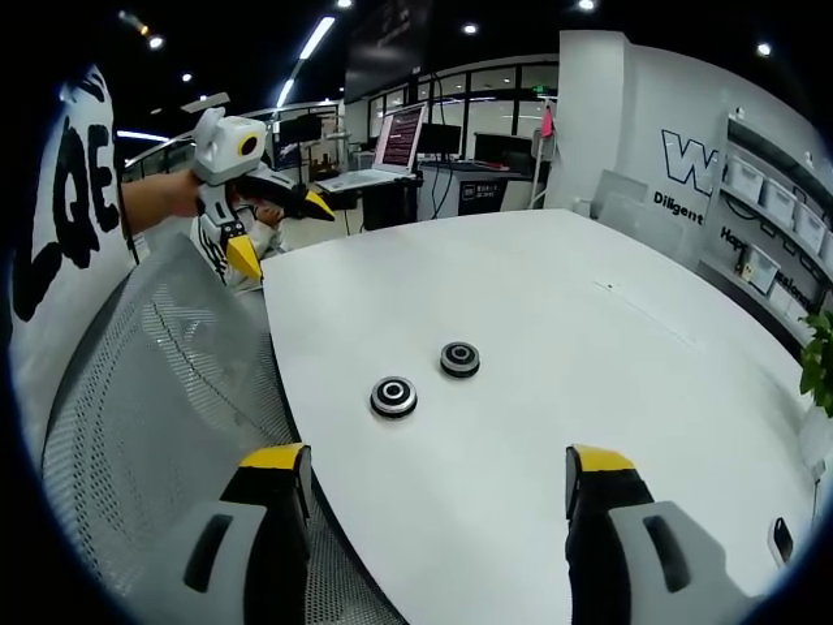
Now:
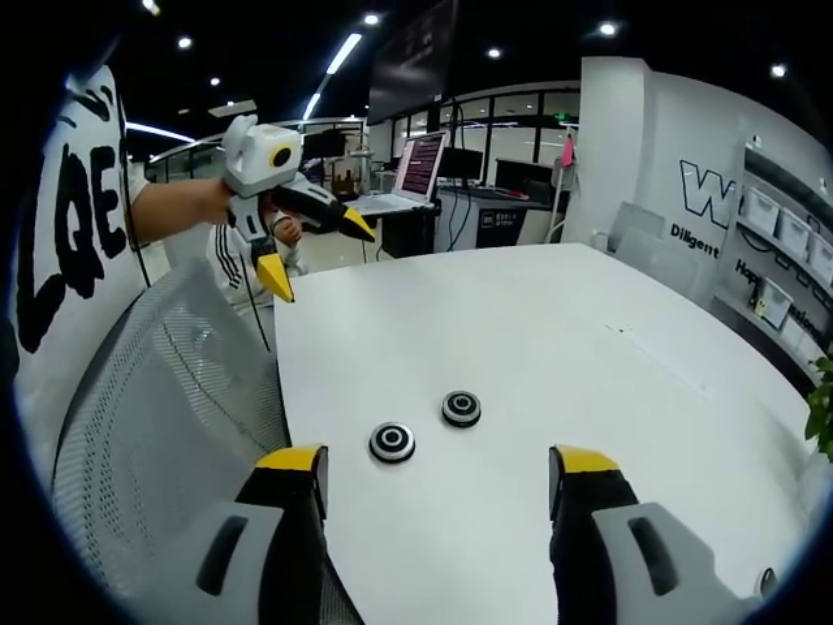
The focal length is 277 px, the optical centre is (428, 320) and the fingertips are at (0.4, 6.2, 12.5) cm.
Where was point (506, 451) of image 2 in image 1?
[508, 399]
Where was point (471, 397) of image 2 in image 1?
[469, 347]
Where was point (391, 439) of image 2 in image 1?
[392, 392]
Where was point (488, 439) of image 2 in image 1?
[489, 389]
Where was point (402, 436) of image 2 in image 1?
[404, 389]
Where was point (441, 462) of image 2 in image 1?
[444, 414]
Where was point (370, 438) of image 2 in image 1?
[371, 393]
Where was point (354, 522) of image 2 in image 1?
[360, 482]
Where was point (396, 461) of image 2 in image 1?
[398, 415]
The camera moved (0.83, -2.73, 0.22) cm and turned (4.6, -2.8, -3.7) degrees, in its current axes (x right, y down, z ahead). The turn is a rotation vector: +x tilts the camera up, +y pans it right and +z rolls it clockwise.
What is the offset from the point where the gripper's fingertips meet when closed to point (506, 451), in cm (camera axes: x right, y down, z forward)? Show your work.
Match in image 1: (508, 399)
Lens distortion: too large to triangulate
Depth by eye ≈ 25.3 cm
Right of the camera ≈ 8.0 cm
Down from the camera ≈ 13.4 cm
From the fingertips = (right, down, depth) - fingertips = (8.0, 13.4, 25.3) - (0.4, 6.2, 12.5) = (7.6, 7.2, 12.8) cm
Would the fingertips close on that exact spot? no
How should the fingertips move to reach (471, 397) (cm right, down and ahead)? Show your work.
Match in image 1: (469, 347)
Lens distortion: too large to triangulate
Depth by eye ≈ 29.2 cm
Right of the camera ≈ 4.7 cm
Down from the camera ≈ 8.5 cm
From the fingertips = (right, down, depth) - fingertips = (4.7, 8.5, 29.2) - (0.4, 6.2, 12.5) = (4.3, 2.3, 16.7) cm
Would the fingertips close on that exact spot? no
